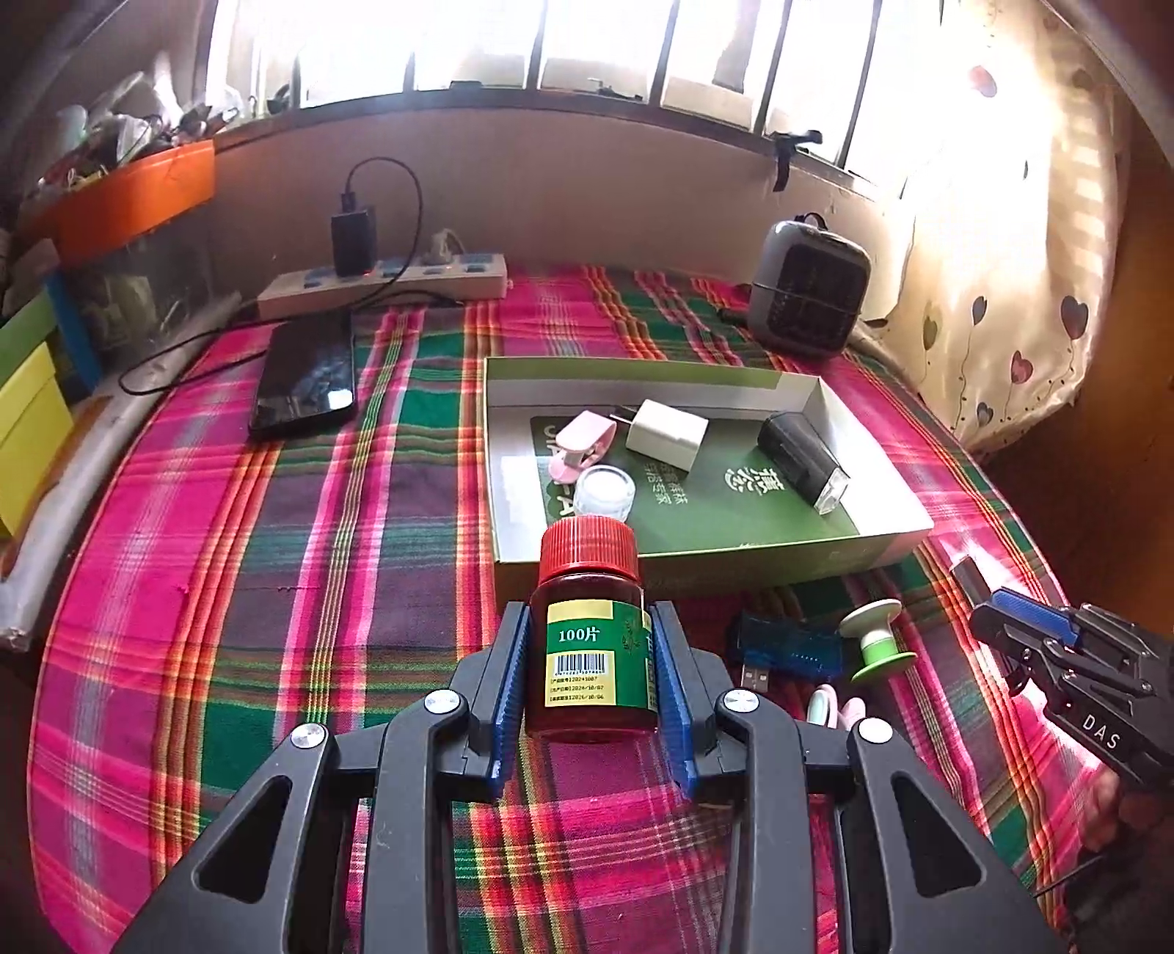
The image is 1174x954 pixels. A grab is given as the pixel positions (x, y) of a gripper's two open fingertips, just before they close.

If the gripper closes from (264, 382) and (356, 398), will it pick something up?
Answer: No

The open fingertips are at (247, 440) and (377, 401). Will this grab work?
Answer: No

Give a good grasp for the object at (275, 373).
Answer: [[255, 381], [365, 354]]

